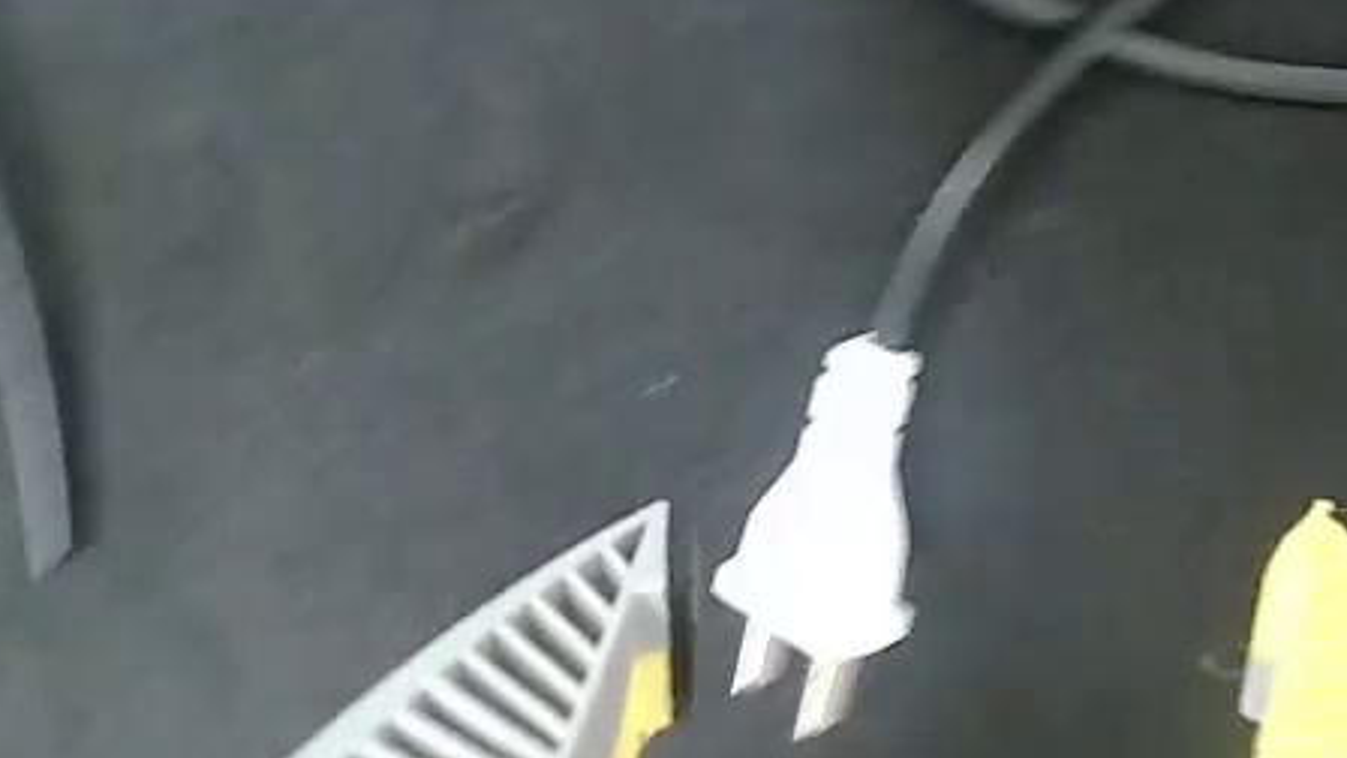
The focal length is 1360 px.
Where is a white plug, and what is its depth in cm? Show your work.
Position in the image: (816, 570)
Endpoints: (761, 497), (902, 570)
Apparent span = sqrt((902 - 761)**2 + (570 - 497)**2) = 159 px
True span ~ 2.2 cm
Distance from the camera = focal length * true span / apparent span = 1360 * 2.2 / 159 = 18.8 cm
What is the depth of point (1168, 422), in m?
0.19
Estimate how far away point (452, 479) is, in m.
0.19
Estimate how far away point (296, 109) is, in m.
0.17
